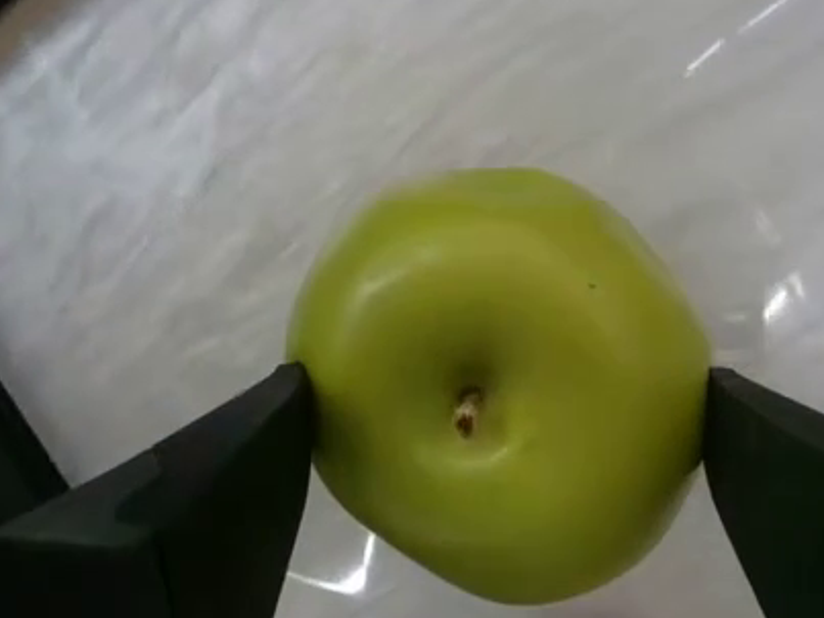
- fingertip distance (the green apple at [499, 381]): 0.6 centimeters
